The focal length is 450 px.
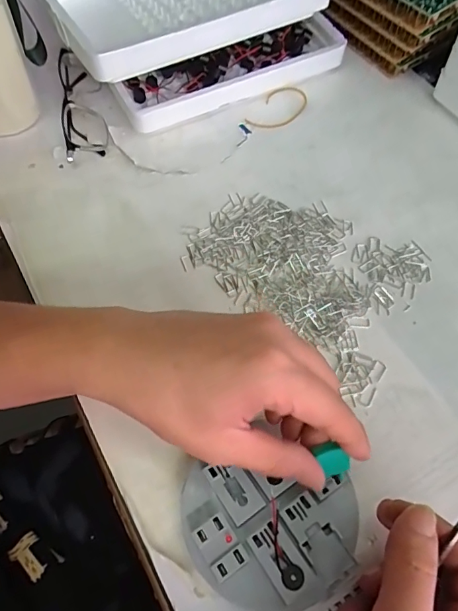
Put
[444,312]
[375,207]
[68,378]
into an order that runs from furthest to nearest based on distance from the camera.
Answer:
[375,207] → [444,312] → [68,378]

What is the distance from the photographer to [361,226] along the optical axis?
386 mm

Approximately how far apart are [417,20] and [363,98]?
3.07 inches

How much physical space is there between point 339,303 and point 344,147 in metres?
0.171

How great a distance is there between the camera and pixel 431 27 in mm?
423

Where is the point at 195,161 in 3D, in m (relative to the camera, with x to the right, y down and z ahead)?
(-0.031, -0.135, 0.424)

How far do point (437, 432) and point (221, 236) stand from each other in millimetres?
219

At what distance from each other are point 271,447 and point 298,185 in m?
0.257

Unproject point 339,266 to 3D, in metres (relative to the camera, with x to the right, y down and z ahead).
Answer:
(0.089, -0.031, 0.367)

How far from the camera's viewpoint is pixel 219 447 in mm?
223

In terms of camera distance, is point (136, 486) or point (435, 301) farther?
point (435, 301)

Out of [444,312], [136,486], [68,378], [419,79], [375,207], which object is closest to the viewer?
[68,378]

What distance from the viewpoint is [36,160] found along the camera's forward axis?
419mm

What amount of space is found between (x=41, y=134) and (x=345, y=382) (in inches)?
14.36

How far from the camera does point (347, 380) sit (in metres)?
0.321

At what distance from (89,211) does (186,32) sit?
169mm

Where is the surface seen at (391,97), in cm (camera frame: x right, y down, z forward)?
(16.8, -21.6, 46.8)

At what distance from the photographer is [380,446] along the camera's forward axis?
0.299 metres

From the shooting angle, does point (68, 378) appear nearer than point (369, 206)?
Yes

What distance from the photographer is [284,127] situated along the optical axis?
448mm

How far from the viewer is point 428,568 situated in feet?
0.657

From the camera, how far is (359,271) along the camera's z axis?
36.6 centimetres

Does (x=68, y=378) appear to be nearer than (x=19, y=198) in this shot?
Yes
